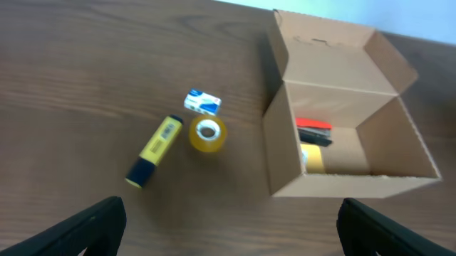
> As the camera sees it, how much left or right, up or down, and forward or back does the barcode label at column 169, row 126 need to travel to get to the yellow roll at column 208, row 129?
right: 2.1 in, then down: 0.1 in, then forward: 0.9 in
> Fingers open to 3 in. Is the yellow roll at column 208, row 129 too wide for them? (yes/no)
no
